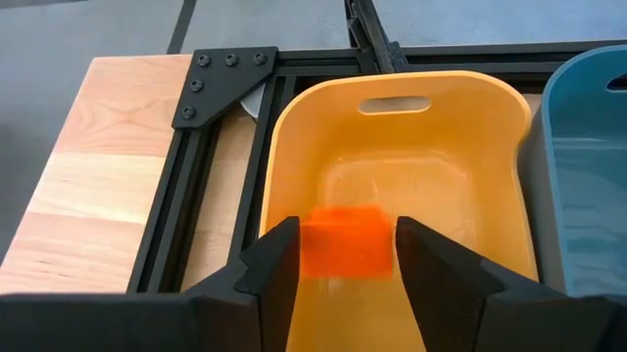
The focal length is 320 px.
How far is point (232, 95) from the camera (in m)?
0.20
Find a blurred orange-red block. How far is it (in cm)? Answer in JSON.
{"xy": [344, 242], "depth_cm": 11.5}
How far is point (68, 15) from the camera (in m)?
1.63
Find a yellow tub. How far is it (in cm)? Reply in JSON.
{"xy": [294, 167], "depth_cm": 15.9}
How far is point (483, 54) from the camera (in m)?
0.18
